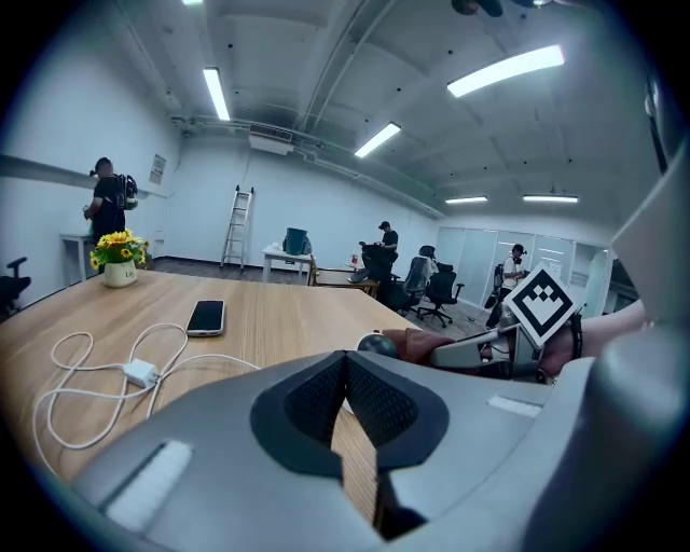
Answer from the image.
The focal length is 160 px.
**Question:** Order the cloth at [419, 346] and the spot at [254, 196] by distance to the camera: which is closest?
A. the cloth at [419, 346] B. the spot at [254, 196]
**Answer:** A

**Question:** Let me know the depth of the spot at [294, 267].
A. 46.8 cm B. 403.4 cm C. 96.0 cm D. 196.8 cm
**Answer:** B

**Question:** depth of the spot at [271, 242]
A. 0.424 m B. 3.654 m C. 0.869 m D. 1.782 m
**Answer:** B

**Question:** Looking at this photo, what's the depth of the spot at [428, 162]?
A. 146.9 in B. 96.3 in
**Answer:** A

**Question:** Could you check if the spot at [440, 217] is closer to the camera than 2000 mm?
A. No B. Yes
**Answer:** A

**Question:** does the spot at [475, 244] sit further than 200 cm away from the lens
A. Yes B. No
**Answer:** A

